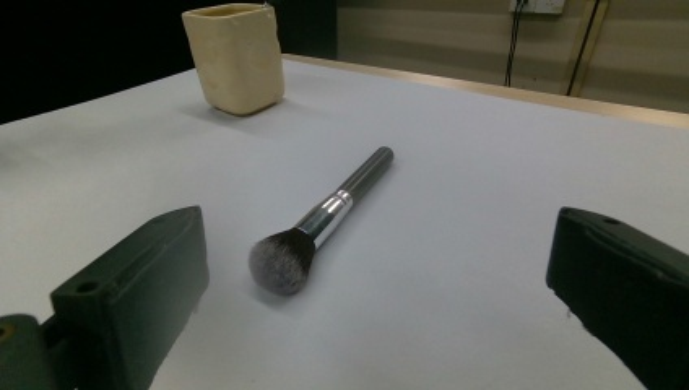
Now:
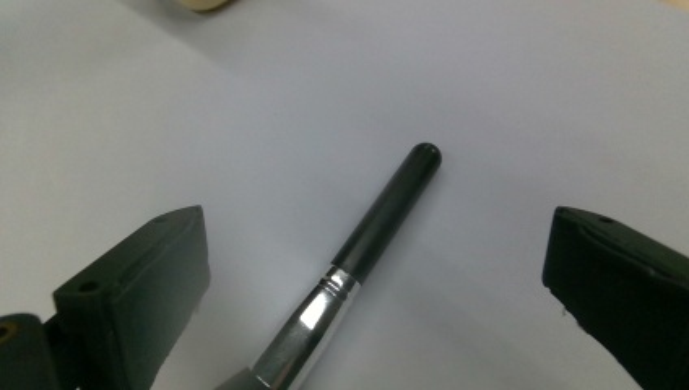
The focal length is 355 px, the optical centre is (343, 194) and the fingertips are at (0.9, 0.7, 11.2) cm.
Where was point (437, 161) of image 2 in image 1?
[391, 154]
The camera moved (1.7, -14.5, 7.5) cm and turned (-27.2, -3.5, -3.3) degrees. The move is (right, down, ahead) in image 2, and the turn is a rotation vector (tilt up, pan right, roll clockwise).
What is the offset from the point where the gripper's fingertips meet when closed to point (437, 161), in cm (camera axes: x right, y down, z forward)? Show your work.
In image 1: (391, 154)
Lens distortion: small
Corrected for the turn = (391, 154) rotated by (27.2, 3.5, 3.3) degrees = (433, -39)
Parallax in y = -39 − 161 = -200 px
Pixels from centre = -39 − 194 = -233 px
Depth = (focal length × move down − pixels from centre × move ahead) / parallax = (355 × (-14.5) − (-233) × 7.5) / (-200) = (-5147.5 − (-1747.5)) / (-200) = -3400 / (-200) = 17.0 cm
Right of the camera = (x − centre x) × depth / focal length = (437 − 343) × 17.0 / 355 = 4.5 cm
Down from the camera = (y − centre y) × depth / focal length = (161 − 194) × 17.0 / 355 = -1.6 cm
From the fingertips = (right, down, depth) − fingertips = (4.5, -1.6, 17.0) − (0.9, 0.7, 11.2) = (3.6, -2.3, 5.8) cm
Between the fingers? no
